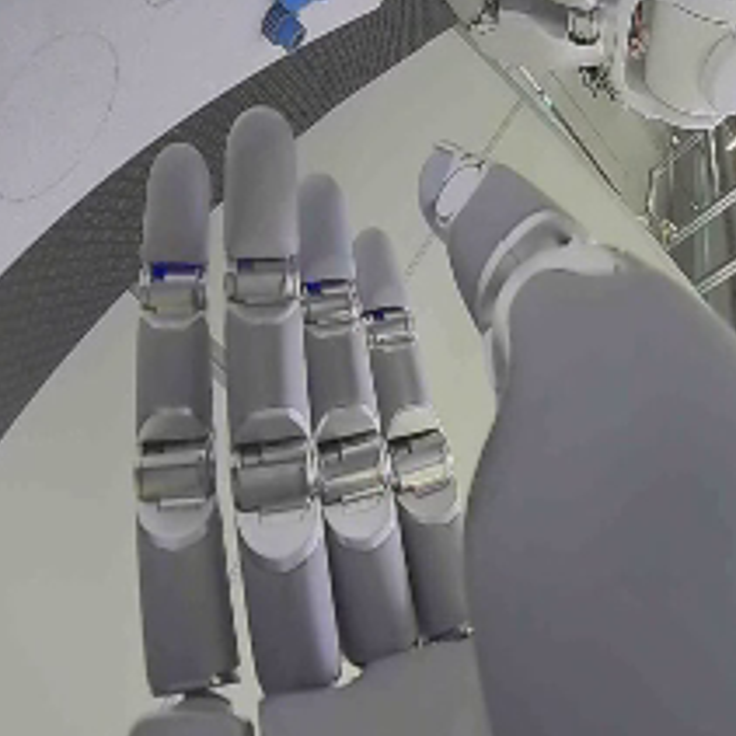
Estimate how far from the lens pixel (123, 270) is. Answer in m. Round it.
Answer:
approx. 0.34m
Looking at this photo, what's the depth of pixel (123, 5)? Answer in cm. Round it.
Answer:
approx. 16cm
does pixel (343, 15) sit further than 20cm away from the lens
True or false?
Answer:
true
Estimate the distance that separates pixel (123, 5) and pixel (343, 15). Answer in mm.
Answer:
approx. 243mm
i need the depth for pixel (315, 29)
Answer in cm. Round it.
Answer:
approx. 34cm
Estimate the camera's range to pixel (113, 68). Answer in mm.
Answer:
approx. 185mm
